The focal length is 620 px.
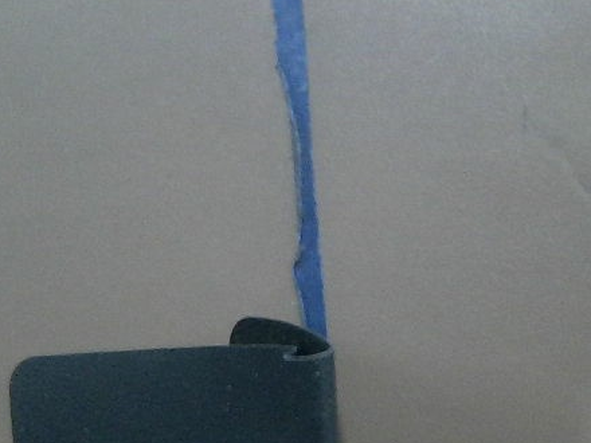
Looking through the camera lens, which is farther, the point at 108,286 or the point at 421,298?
the point at 108,286

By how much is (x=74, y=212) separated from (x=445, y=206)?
12.3 centimetres

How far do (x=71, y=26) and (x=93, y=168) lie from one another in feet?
0.167

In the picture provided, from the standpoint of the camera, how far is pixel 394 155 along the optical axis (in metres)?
0.189

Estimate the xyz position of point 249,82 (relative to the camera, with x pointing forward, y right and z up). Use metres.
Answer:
(0.201, -0.015, 0.044)

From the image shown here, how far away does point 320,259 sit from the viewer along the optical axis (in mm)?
191

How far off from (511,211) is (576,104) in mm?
34

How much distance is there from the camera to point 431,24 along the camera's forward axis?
0.189 m

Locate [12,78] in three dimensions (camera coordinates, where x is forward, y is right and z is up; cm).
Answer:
(22.1, -10.1, 5.1)

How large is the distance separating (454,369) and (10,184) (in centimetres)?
16.3

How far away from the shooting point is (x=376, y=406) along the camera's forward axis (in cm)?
18.4

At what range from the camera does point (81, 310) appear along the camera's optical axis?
0.681 feet

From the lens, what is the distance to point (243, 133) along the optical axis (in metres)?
0.200

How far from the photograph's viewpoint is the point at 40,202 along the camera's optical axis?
215mm

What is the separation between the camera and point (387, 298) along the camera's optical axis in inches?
7.30

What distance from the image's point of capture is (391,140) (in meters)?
0.189

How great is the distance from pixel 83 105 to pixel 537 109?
0.478ft

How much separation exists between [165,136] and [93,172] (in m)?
0.029

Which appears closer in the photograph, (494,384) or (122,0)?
(494,384)

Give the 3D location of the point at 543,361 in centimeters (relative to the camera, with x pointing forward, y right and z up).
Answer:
(17.5, 6.9, -3.9)
